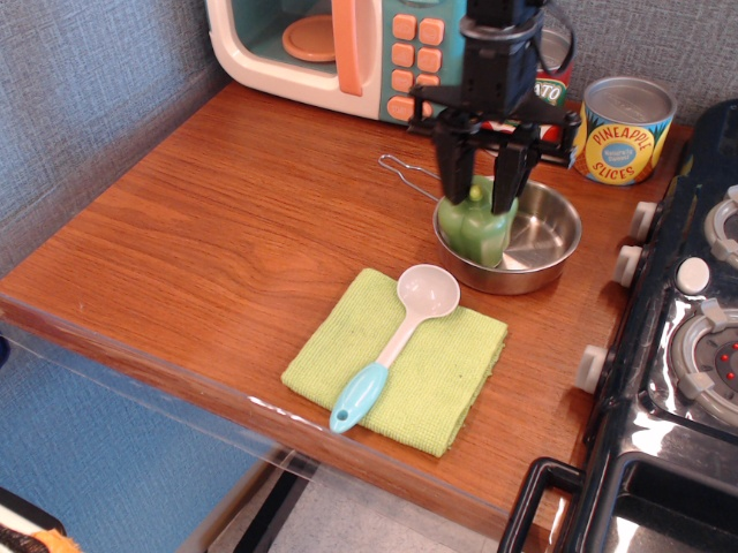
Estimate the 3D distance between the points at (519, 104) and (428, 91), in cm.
5.4
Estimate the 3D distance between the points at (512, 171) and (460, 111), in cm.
4.9
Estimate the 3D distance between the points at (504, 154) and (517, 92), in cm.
3.4
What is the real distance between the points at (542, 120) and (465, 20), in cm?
6.7
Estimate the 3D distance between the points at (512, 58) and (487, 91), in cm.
2.4
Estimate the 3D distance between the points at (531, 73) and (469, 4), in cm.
6.2
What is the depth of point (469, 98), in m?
0.390
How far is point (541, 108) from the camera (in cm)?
38.9
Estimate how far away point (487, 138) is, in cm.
40.7
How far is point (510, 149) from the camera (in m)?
0.392
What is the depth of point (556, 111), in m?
0.386
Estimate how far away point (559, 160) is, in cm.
39.1
